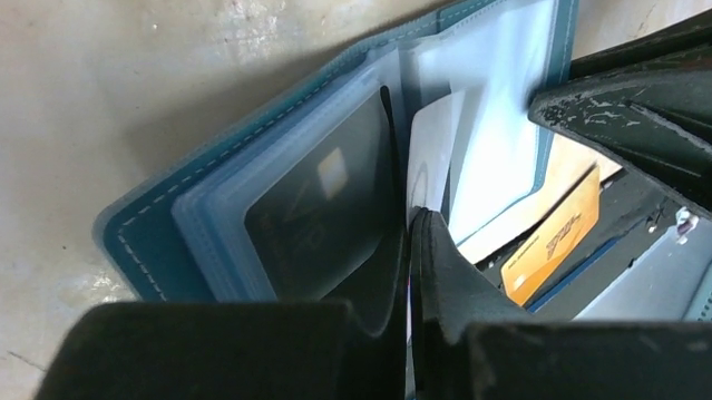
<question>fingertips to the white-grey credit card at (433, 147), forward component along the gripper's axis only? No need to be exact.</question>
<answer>18 millimeters.</answer>
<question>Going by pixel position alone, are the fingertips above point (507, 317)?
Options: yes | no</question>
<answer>yes</answer>
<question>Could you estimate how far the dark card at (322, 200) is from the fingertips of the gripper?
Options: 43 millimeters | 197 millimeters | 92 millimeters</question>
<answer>43 millimeters</answer>
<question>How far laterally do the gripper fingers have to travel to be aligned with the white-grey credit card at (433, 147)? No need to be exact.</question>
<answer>5 millimeters right.</answer>
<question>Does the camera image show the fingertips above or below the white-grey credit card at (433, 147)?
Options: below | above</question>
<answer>below</answer>
